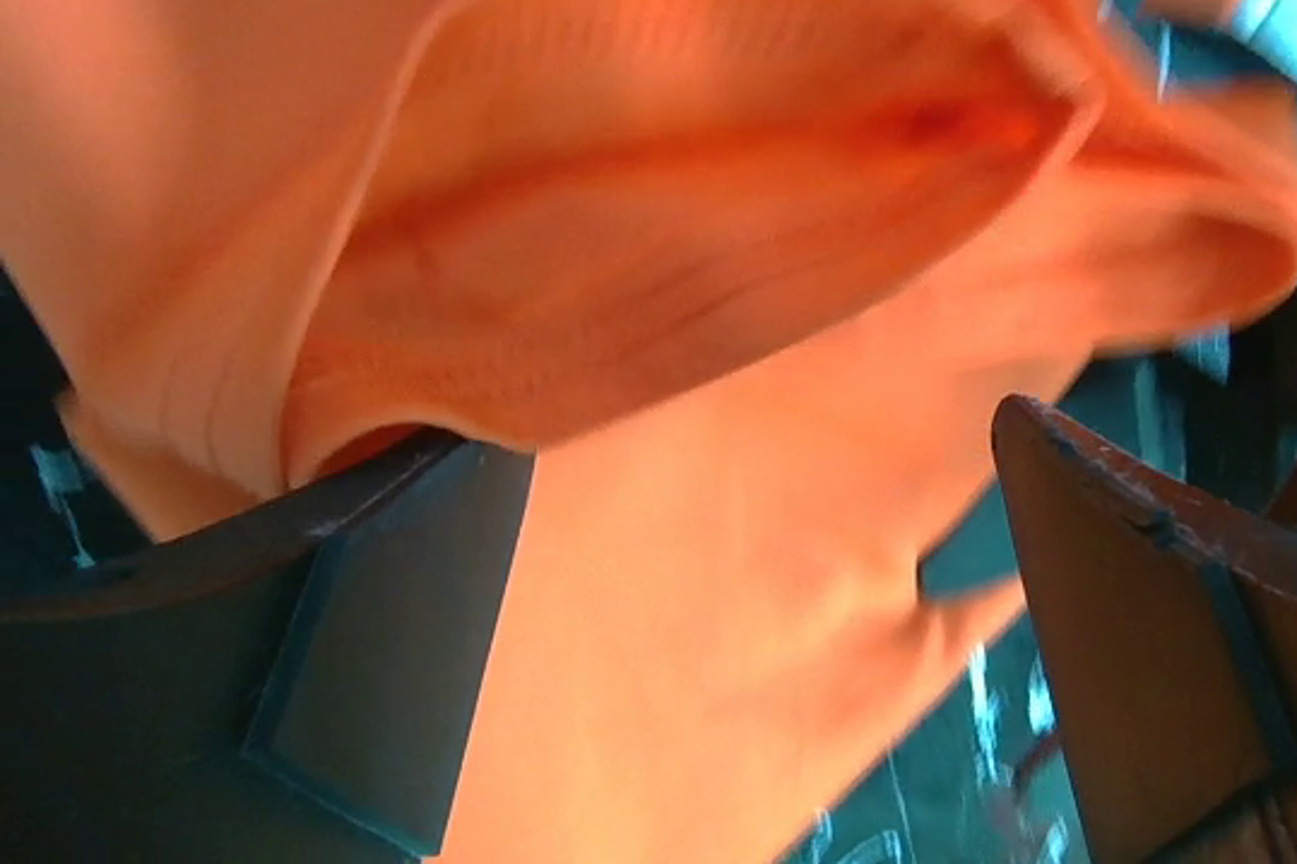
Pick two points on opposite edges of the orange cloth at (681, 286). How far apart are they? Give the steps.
Real span ≈ 20.6 cm
Opposite edges: (20, 286), (1290, 286)
Apparent span = 1290 - 20 = 1270 px
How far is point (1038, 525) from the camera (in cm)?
12.8
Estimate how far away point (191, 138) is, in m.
0.118
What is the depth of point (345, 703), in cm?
8.6
